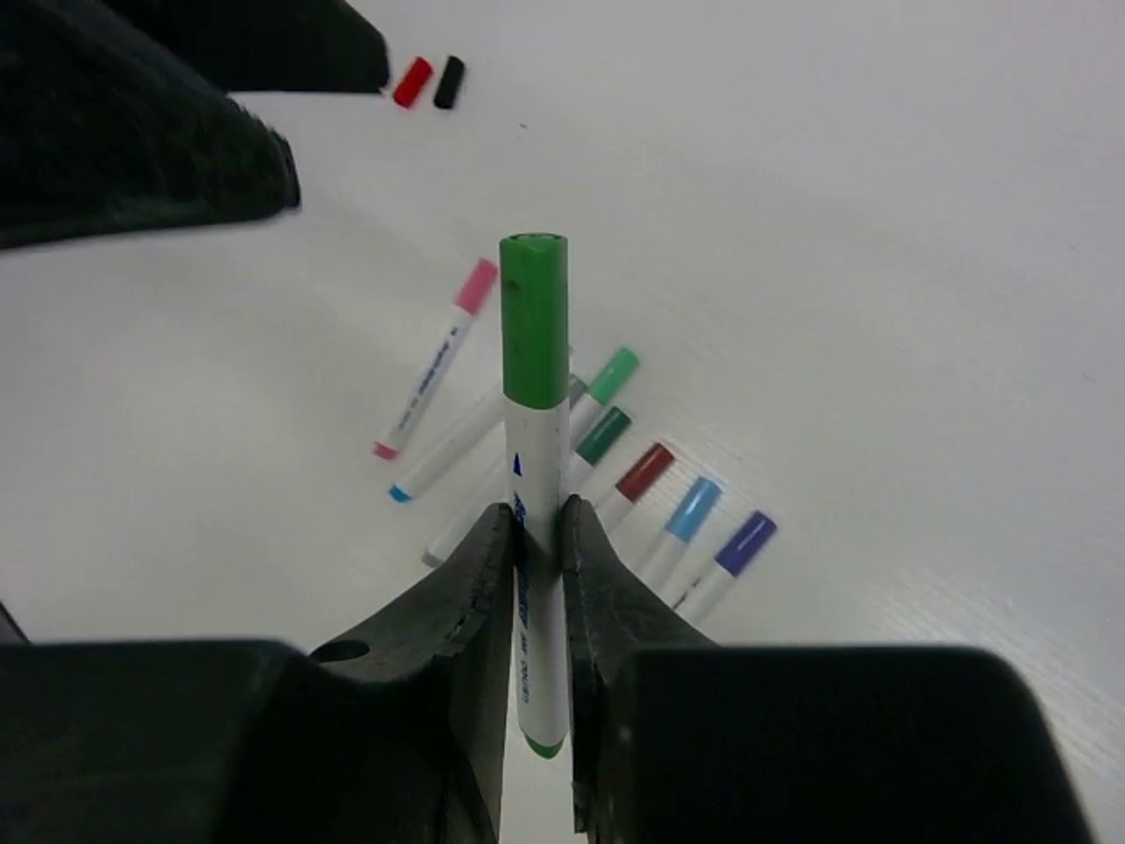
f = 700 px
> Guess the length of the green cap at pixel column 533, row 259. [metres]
0.03 metres
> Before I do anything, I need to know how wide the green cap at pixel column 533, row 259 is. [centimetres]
1 centimetre
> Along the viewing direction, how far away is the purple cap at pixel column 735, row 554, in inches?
12 inches
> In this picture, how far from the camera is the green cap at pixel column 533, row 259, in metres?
0.12 metres
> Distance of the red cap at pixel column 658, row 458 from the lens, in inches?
13 inches
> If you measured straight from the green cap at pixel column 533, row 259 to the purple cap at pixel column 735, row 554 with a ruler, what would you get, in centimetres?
23 centimetres
